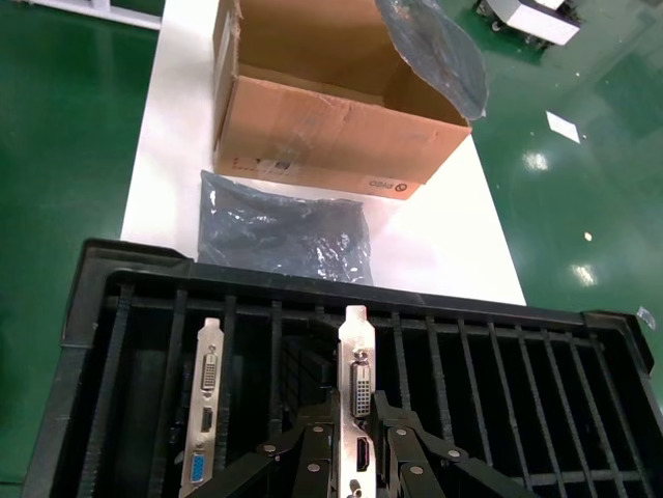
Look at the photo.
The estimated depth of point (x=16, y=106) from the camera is 124cm.
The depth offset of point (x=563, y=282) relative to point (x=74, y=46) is 42cm.
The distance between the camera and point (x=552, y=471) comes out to 38cm.
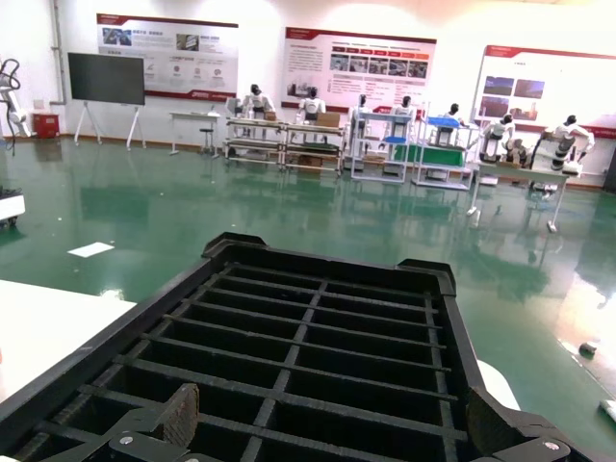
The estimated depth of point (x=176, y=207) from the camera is 378cm.
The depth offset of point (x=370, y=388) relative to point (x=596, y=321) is -200cm.
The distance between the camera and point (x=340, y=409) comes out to 29cm.
